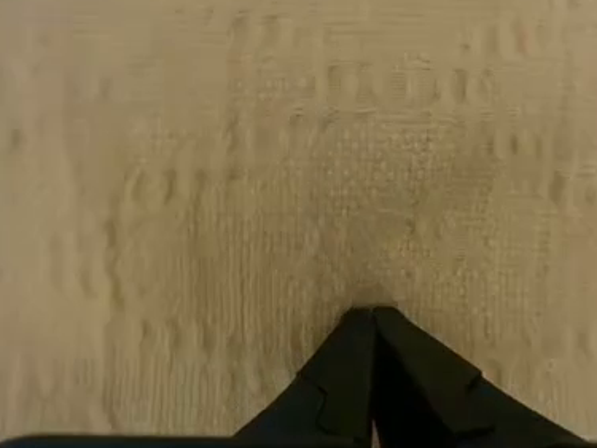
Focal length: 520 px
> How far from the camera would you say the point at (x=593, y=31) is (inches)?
3.9 in
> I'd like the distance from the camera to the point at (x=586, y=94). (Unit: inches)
3.9 in
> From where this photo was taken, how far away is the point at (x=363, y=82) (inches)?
4.0 in
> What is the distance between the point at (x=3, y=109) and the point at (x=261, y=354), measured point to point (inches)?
2.9 in
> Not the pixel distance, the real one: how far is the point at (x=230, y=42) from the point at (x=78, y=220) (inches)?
1.9 in
